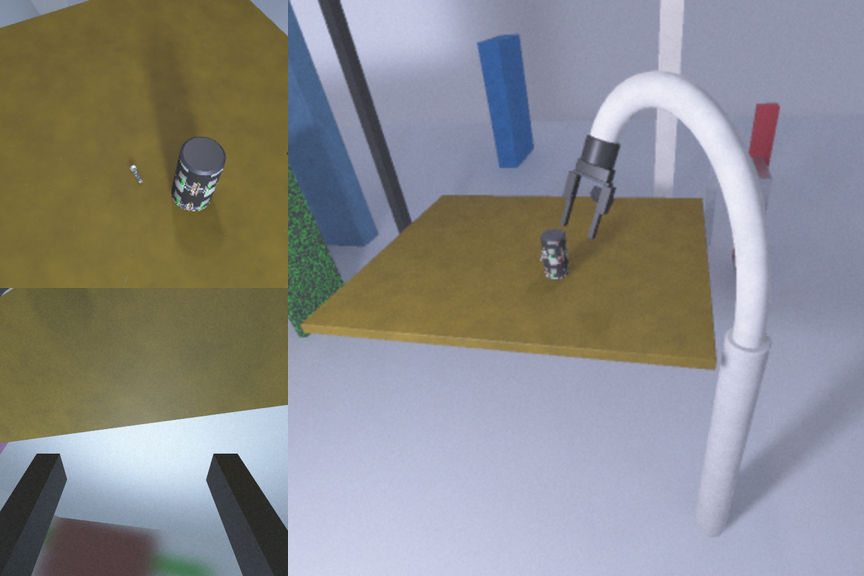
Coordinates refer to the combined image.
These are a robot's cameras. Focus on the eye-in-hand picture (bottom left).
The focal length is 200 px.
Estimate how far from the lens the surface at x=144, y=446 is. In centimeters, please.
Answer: Somewhere near 180.0 centimeters.
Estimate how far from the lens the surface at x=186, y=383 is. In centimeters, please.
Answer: Somewhere near 27.9 centimeters.
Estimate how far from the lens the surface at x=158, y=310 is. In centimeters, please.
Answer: Somewhere near 21.0 centimeters.
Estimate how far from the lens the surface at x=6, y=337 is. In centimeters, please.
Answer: Somewhere near 26.3 centimeters.
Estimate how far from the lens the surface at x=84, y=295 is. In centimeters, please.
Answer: Somewhere near 20.9 centimeters.
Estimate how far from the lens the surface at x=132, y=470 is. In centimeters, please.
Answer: Somewhere near 222.8 centimeters.
